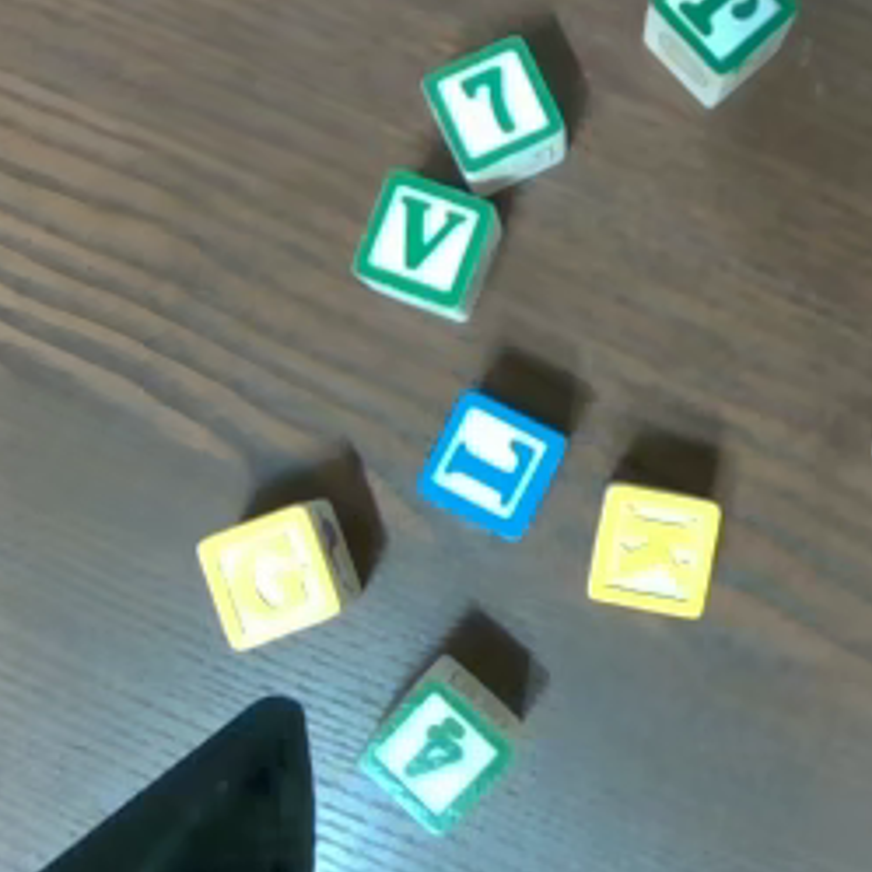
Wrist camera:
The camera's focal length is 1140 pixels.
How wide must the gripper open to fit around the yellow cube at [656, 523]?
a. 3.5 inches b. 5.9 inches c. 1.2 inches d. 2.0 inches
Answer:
c.
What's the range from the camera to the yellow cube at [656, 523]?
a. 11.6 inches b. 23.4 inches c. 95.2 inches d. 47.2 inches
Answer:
a.
